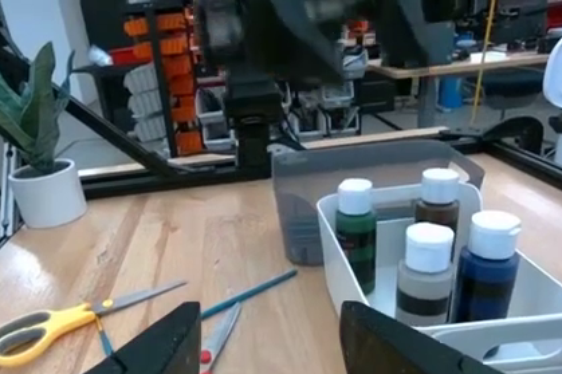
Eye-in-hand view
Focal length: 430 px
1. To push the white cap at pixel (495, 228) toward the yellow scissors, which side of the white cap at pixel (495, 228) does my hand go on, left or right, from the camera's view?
right
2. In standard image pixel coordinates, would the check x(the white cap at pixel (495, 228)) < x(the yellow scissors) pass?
no
